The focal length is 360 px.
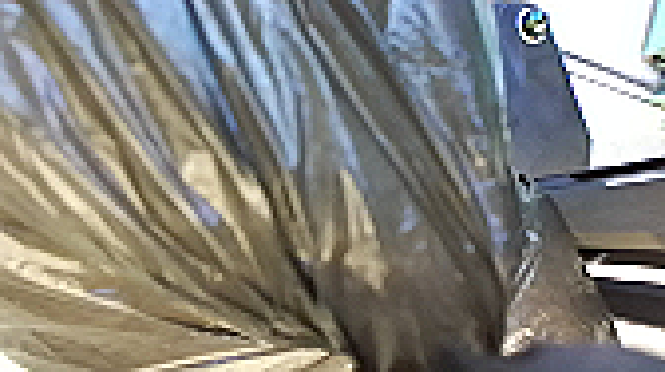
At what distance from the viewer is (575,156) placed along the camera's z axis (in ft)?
1.869

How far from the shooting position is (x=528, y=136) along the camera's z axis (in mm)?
541

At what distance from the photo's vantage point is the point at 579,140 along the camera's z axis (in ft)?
1.888

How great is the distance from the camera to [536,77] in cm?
55.0

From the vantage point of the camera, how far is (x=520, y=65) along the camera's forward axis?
542mm

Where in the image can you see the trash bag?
[251, 187]

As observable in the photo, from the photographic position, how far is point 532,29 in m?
0.542

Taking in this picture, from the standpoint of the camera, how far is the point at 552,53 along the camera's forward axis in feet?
1.831

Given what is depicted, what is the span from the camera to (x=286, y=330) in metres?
0.147

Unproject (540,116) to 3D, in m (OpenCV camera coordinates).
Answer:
(0.319, -0.107, 0.551)

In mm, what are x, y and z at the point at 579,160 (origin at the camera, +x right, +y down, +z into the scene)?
(394, -41, 571)
